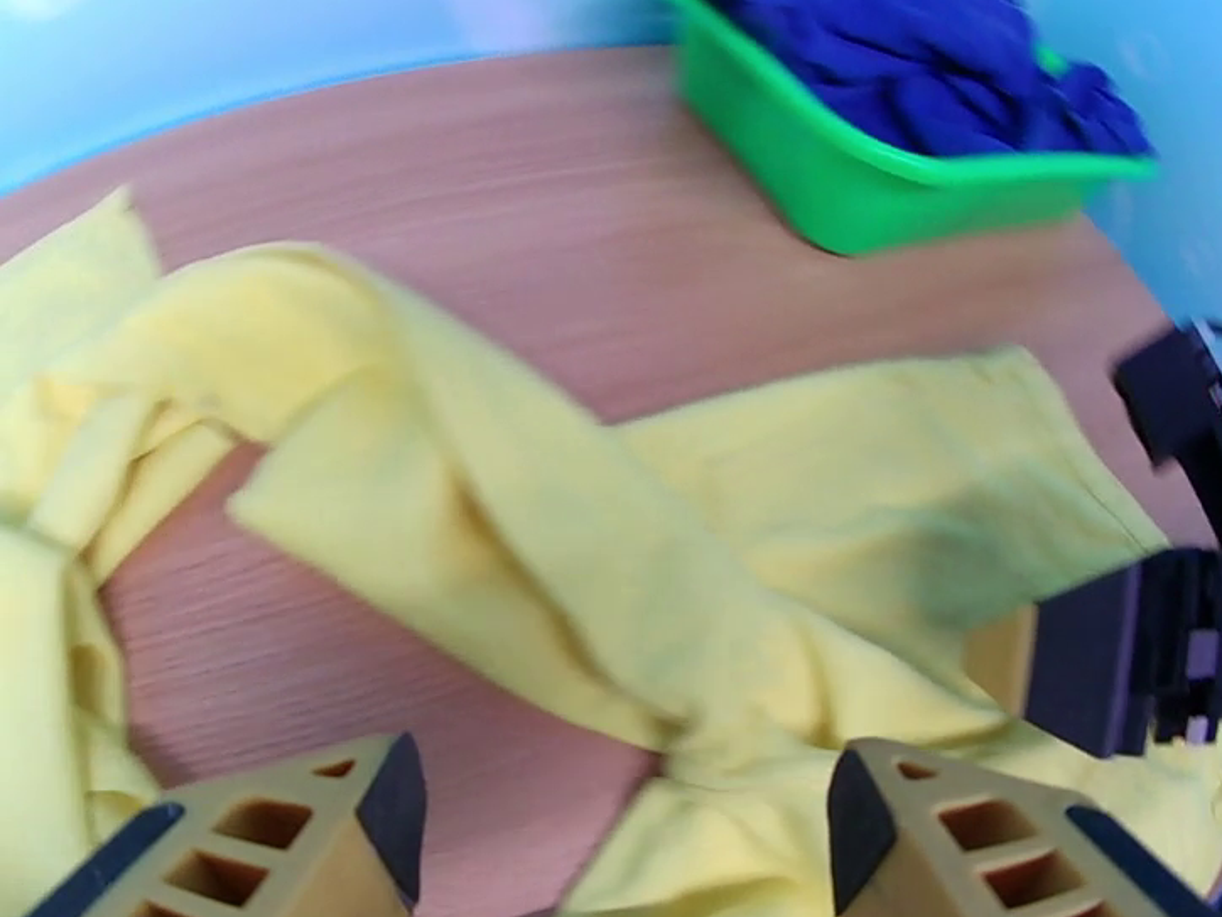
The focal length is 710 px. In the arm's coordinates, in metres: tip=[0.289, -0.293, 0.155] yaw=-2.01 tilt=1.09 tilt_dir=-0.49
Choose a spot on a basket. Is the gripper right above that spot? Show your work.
Basket: pixel (876, 189)
Spot straight below the gripper: (596, 824)
Offset right in the picture: about 0.132 m
Offset up in the picture: about 0.283 m
Picture right, in the arm's axes = (cos(yaw), sin(yaw)) = (cos(-2.01), sin(-2.01)) = (-0.425, -0.905)
Picture up, in the arm's axes = (-sin(yaw), cos(yaw)) = (0.905, -0.425)
Move = offset right * picture right + offset up * picture up = 0.132 * (-0.425, -0.905) + 0.283 * (0.905, -0.425) = (0.200, -0.240) m
Target = tip + move = (0.289, -0.293) + (0.200, -0.240) = (0.489, -0.533) m
Length of the move = sqrt(0.200^2 + (-0.240)^2) = 0.312 m
Lined up (within 0.02 m)? 0.312 >= 0.02, so no
